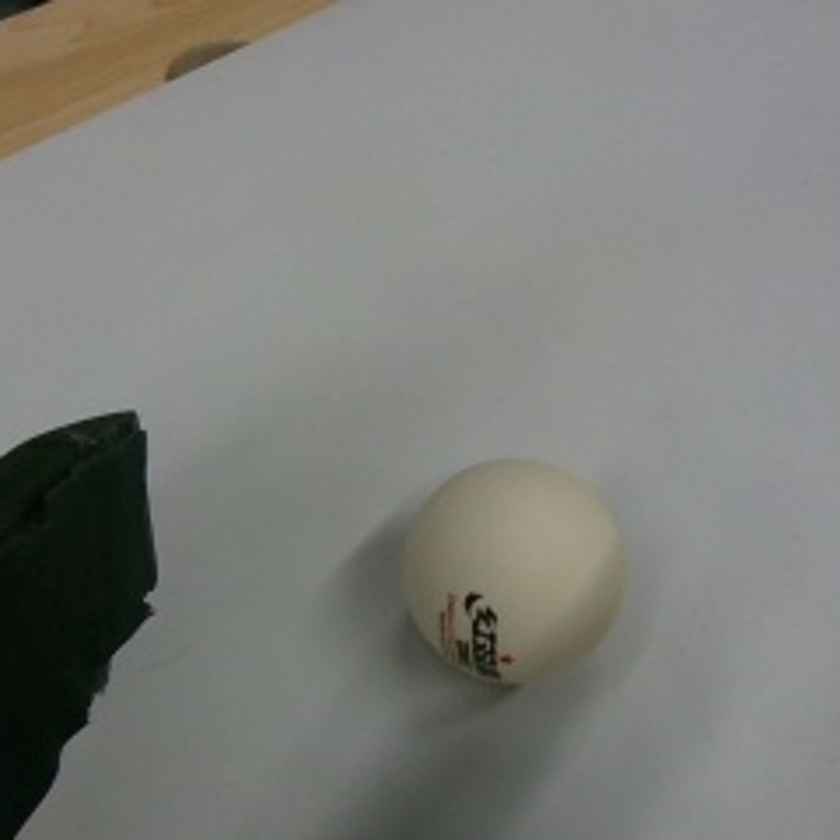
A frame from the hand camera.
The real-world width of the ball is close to 3.8 centimetres.
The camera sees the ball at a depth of 12.2 centimetres.
